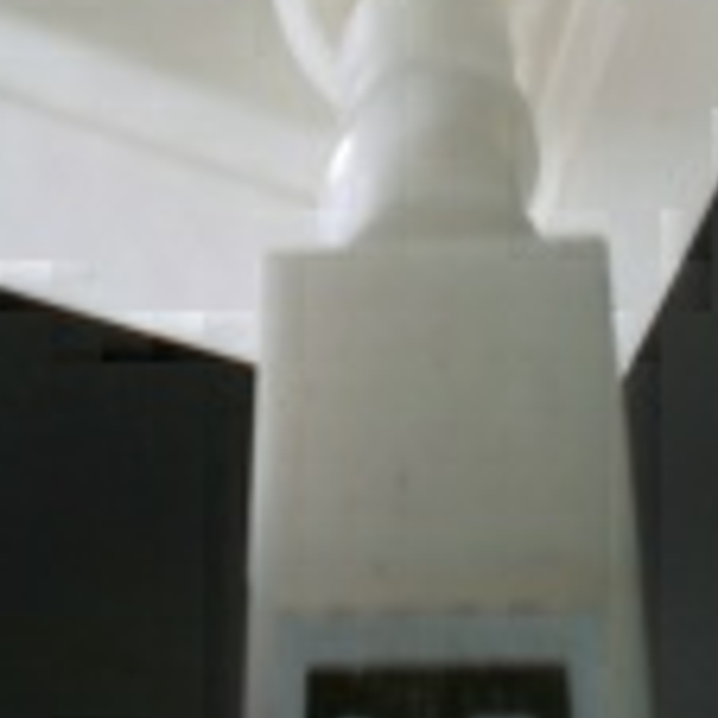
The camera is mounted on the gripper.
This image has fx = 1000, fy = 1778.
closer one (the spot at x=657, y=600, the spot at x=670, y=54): The spot at x=670, y=54
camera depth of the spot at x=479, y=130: 3.5 inches
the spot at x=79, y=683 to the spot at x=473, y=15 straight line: 6.9 inches
